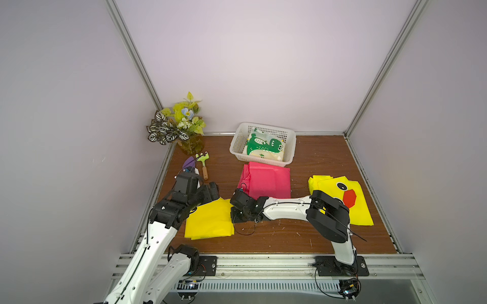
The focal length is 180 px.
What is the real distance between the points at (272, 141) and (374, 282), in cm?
78.4
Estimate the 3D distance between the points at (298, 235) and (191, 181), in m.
0.559
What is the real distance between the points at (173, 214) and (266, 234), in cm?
49.2
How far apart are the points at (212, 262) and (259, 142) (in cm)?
64.0
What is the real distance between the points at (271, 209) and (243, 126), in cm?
65.8
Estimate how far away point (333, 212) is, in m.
0.518
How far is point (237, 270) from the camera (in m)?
0.744
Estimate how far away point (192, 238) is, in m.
0.814
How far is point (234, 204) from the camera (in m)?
0.699
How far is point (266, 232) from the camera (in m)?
0.842
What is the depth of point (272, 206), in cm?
60.7
